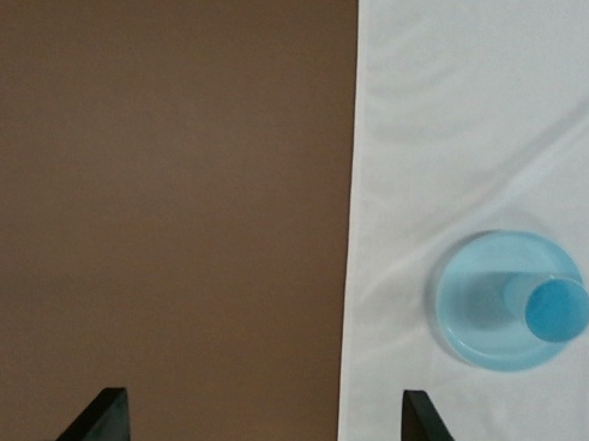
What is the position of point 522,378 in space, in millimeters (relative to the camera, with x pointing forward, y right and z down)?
(604, 302, 209)

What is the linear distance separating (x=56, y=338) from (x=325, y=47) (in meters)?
0.538

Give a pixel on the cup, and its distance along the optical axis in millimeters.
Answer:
(558,310), 512 millimeters

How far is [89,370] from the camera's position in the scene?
25.46 inches

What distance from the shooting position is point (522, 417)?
60.8 centimetres

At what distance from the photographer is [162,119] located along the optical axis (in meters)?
0.610

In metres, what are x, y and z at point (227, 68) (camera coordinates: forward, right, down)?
(0.598, -0.085, -0.192)

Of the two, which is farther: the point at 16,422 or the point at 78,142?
the point at 16,422

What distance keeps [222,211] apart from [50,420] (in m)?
0.400

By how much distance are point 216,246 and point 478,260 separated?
0.340 metres

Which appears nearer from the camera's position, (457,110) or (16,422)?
(457,110)

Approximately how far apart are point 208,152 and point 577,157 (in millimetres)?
464

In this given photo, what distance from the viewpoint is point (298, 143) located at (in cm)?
60.0

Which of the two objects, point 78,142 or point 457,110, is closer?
point 457,110

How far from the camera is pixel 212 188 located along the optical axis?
2.010 ft

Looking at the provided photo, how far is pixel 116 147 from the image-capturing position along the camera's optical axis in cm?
61.7

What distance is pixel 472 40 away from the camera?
0.574 metres

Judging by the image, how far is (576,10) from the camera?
56.3cm
